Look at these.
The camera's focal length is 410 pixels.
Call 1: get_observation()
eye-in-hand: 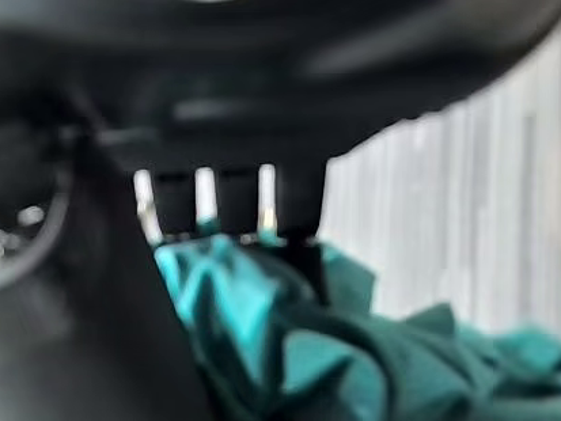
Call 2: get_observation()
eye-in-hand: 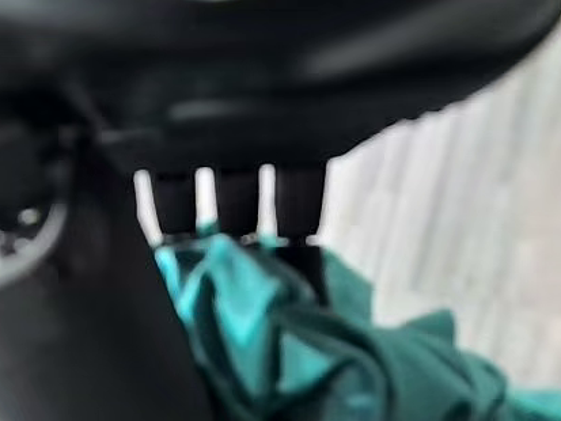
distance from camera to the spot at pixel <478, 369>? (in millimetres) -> 114 millimeters
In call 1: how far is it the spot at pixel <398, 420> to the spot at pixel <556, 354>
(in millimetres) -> 81 millimeters
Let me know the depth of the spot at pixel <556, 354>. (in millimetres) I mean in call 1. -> 145 millimeters
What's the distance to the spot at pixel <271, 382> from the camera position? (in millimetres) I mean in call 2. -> 89 millimeters
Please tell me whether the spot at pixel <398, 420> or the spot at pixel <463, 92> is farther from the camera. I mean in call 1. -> The spot at pixel <398, 420>
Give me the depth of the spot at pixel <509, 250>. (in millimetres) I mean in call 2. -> 845 millimeters
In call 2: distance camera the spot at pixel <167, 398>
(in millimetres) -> 66 millimeters
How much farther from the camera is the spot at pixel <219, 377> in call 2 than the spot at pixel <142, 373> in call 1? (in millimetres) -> 20 millimeters
